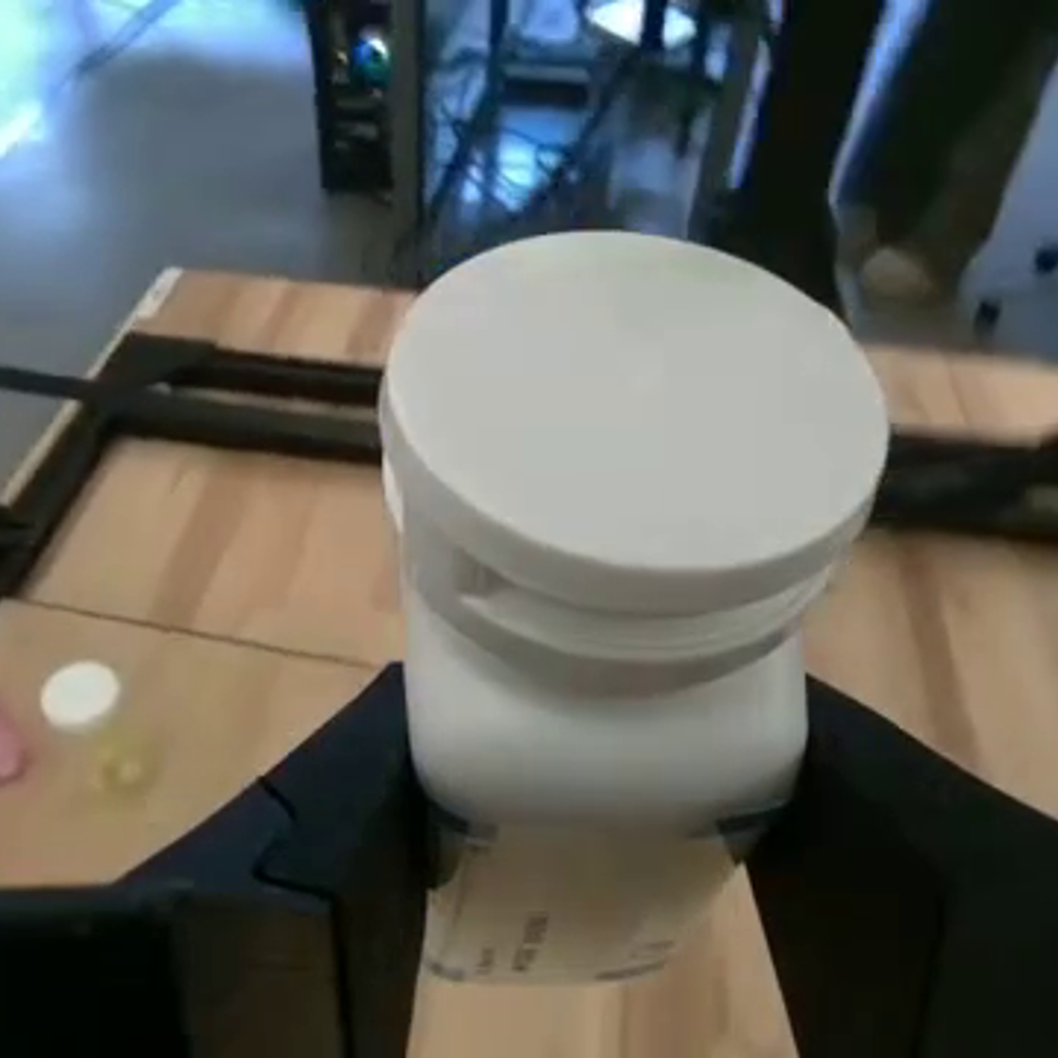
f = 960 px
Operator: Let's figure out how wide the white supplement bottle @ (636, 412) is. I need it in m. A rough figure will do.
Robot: Around 0.03 metres
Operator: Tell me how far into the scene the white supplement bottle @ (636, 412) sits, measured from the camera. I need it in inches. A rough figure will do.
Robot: Around 3 inches
